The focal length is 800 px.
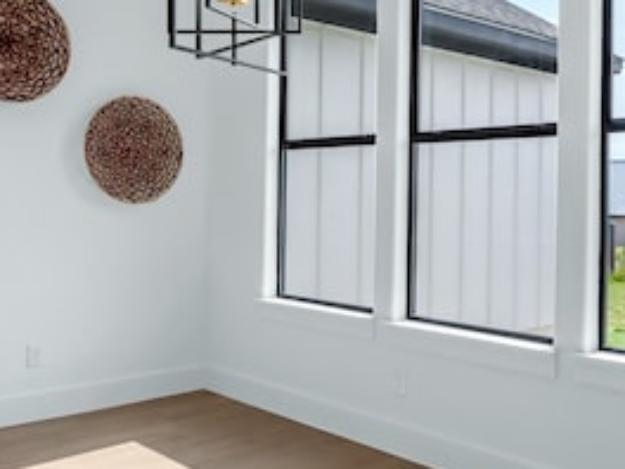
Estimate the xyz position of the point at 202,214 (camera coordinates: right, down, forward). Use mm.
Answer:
(-653, -128, 4933)

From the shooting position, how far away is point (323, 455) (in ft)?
12.2

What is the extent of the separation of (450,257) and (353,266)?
2.23ft

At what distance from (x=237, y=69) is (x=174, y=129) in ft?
1.67

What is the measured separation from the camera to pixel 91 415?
14.6 ft

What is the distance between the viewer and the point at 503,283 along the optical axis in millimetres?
3464

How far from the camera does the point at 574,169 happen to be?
300 cm

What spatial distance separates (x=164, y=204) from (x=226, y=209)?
35cm

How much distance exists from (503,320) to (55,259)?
93.3 inches

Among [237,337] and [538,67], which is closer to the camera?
[538,67]

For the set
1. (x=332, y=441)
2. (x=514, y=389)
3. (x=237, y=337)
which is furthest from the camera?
(x=237, y=337)

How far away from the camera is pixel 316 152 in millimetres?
4404

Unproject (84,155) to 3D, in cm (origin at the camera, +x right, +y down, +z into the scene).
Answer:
(-121, -43, 442)

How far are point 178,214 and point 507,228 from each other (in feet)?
7.03

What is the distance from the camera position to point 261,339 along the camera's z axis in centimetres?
456

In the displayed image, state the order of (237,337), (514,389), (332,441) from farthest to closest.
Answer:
(237,337) > (332,441) > (514,389)

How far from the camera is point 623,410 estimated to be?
2.83 meters

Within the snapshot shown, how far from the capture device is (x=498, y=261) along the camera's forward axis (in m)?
3.49

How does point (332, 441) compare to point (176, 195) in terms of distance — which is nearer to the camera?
point (332, 441)

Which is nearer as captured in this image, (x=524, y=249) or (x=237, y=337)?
(x=524, y=249)

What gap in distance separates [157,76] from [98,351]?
1.57 meters

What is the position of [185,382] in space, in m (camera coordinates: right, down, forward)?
(-0.74, 0.87, 4.88)

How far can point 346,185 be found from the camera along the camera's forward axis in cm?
423
